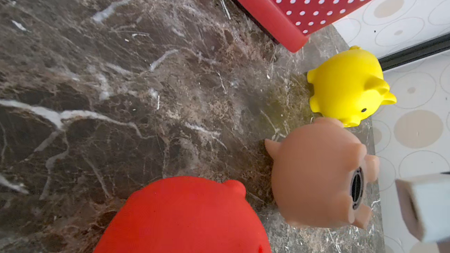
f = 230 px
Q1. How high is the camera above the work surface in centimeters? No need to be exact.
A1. 18

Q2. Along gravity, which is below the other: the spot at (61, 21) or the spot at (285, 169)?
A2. spot at (61, 21)

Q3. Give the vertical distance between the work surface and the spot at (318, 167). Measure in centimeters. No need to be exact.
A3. 7

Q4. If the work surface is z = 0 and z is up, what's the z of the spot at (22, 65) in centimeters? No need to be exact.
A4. 0

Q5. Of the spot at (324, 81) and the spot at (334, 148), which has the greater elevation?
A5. spot at (334, 148)

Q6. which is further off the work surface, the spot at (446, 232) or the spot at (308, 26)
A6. spot at (446, 232)

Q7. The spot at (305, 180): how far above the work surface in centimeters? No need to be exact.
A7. 6

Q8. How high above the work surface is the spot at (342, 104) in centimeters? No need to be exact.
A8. 5

